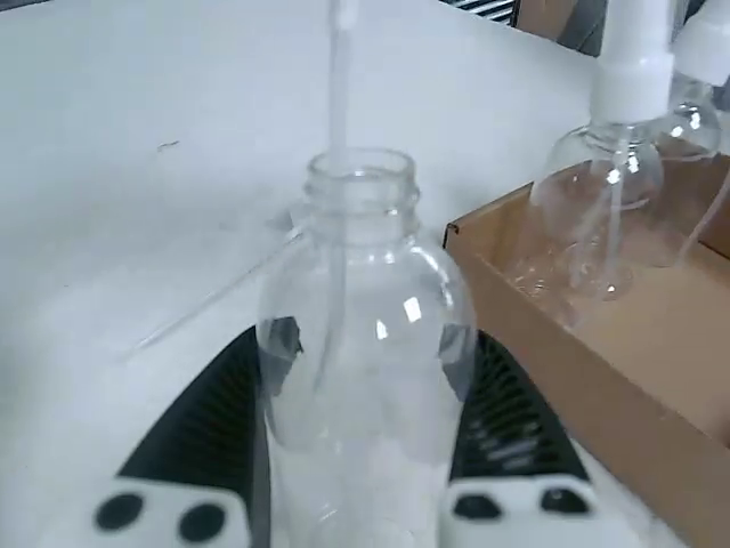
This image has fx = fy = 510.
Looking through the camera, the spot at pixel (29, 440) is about 0.19 m away.
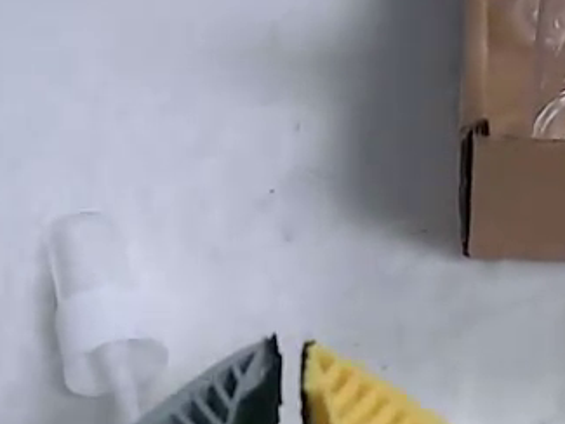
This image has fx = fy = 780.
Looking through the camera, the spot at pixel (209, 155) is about 0.21 m away.
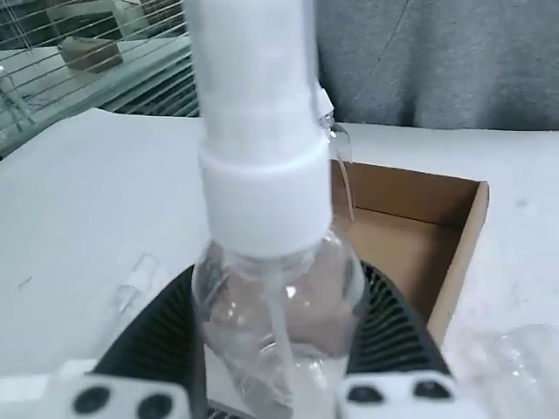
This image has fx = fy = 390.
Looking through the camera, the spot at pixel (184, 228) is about 0.37 m away.
